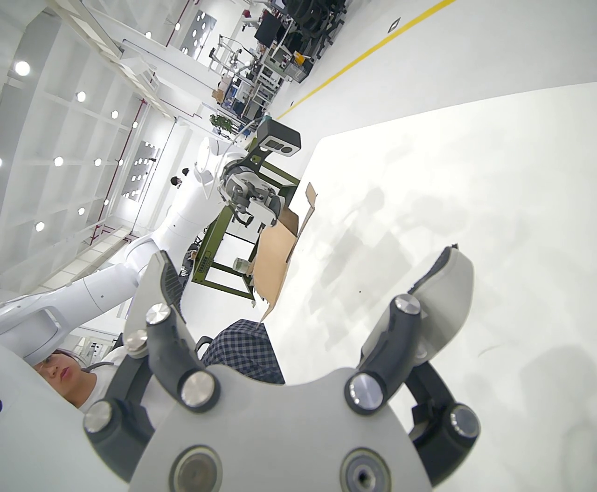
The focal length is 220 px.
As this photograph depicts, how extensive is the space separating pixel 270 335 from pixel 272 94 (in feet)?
16.651

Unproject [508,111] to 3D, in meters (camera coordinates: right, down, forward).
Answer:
(0.268, -0.152, 0.253)

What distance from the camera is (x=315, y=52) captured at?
2.928 metres

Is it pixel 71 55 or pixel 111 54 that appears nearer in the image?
pixel 71 55

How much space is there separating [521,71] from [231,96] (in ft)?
15.624

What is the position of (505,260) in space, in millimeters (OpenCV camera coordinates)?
(219, 28, 214)

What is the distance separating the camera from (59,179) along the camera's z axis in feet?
13.548

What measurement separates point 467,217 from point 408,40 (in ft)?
6.176

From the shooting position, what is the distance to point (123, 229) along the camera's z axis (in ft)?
18.022

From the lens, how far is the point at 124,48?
3852 mm

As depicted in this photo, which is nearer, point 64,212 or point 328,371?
point 328,371

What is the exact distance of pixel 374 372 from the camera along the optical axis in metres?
0.063

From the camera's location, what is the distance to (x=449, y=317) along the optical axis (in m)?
0.075

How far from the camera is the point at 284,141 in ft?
1.101

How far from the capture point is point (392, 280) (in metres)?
0.330

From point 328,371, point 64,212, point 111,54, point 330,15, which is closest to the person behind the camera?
point 328,371

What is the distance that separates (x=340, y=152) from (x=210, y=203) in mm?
364
